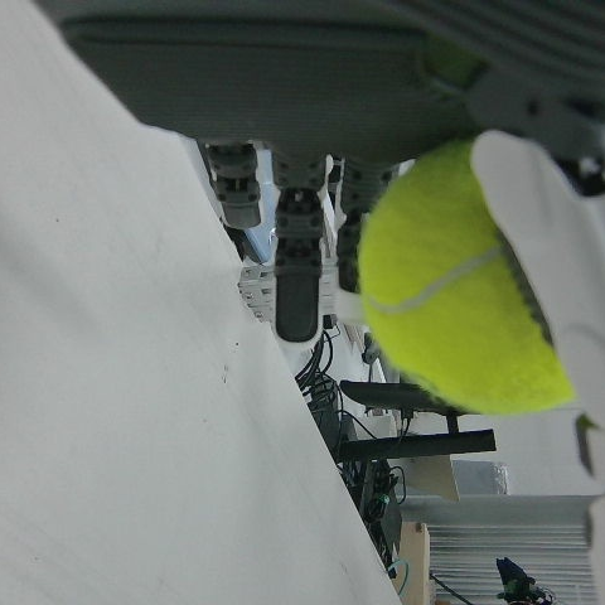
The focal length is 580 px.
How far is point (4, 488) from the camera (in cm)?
33.5
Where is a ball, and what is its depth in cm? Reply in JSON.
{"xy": [448, 314], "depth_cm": 10.4}
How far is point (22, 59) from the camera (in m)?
0.38
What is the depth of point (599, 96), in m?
0.07
